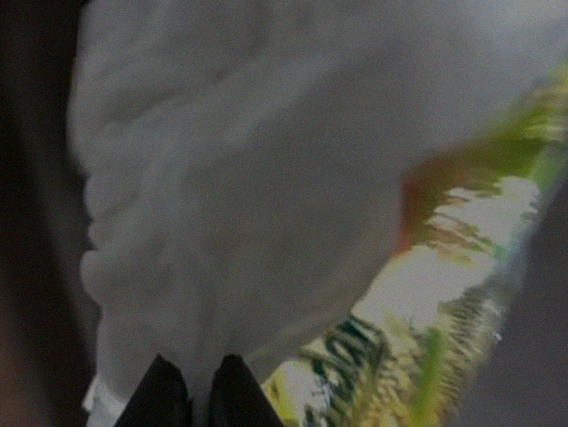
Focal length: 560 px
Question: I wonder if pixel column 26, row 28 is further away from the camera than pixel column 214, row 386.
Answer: yes

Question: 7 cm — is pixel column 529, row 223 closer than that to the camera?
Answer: no

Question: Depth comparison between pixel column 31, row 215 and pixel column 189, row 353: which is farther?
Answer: pixel column 31, row 215

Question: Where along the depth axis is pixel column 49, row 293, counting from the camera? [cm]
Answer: around 14.2 cm

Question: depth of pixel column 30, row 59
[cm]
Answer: around 12.8 cm

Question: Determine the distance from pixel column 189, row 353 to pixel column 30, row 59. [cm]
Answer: around 8.5 cm

